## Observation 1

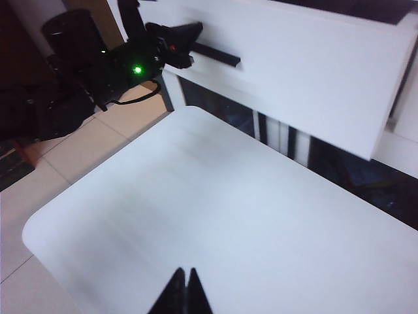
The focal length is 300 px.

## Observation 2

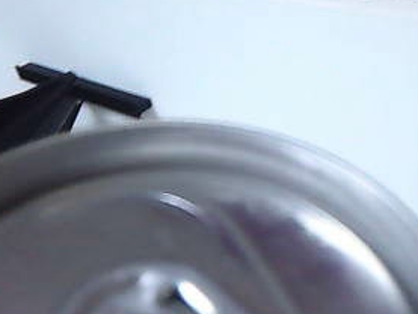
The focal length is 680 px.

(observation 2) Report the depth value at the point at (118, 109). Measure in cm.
48.5 centimeters

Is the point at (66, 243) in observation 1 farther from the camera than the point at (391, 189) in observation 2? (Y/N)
Y

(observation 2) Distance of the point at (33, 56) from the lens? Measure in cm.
54.7 centimeters

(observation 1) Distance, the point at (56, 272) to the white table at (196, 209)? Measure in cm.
26.5 centimeters

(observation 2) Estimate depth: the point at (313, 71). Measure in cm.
34.6 centimeters

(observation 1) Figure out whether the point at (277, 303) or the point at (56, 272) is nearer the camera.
the point at (277, 303)

